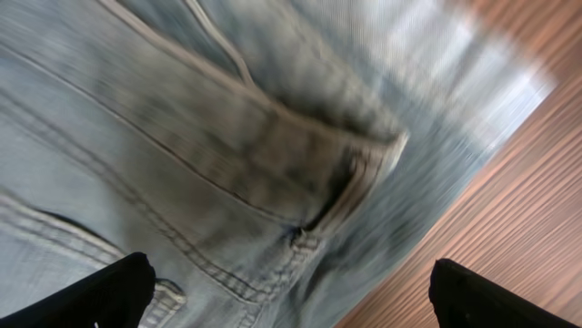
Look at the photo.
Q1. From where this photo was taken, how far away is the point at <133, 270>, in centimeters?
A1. 8.4 cm

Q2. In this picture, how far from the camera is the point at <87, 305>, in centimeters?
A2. 6.7 cm

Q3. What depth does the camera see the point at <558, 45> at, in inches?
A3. 5.5 in

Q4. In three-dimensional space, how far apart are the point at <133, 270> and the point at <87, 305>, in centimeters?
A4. 1.7 cm

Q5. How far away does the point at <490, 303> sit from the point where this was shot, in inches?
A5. 2.7 in

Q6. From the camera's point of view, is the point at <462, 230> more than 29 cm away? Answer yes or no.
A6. no

